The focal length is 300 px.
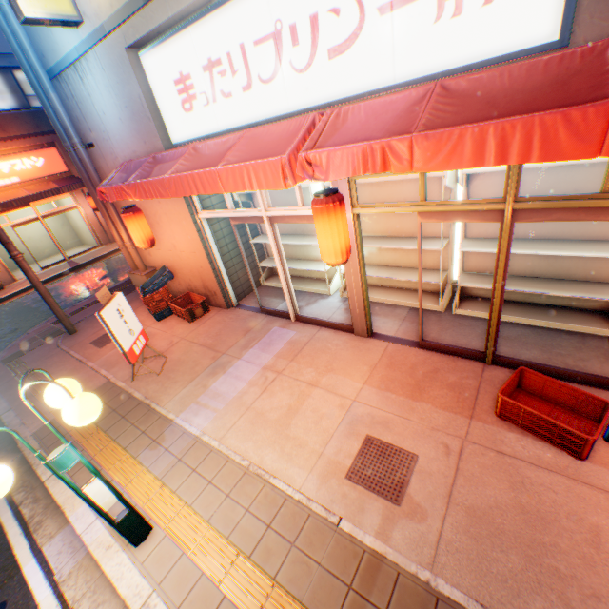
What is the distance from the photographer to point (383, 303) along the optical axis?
673cm

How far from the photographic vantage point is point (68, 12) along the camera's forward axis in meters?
5.21

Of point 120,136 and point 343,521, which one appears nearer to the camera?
point 343,521

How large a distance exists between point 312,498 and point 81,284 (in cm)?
1385

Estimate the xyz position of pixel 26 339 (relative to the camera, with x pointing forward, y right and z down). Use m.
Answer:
(8.98, -8.21, 1.02)

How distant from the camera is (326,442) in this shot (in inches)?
163

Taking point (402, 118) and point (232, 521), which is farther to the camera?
point (232, 521)

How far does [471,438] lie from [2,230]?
33.9ft

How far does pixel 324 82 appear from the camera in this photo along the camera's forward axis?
3959 millimetres

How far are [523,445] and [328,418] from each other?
2394 mm

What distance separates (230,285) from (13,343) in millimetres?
6873

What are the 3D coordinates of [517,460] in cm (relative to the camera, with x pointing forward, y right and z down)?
(347, 242, 177)

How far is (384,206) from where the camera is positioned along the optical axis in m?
4.34

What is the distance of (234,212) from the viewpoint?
6.13m

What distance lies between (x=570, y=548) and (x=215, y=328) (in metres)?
6.60

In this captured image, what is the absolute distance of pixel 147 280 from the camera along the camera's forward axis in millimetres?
8758

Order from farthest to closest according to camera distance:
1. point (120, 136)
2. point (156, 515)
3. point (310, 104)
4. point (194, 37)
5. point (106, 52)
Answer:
1. point (120, 136)
2. point (106, 52)
3. point (194, 37)
4. point (310, 104)
5. point (156, 515)

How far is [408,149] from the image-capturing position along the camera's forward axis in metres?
2.74

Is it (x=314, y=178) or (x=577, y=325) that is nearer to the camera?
(x=314, y=178)

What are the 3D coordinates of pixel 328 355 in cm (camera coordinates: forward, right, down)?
(564, 45, 94)

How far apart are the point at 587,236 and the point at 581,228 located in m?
0.15

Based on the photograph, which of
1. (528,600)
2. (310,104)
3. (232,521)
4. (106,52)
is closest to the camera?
(528,600)

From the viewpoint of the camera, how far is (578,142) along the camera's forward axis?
2121 mm
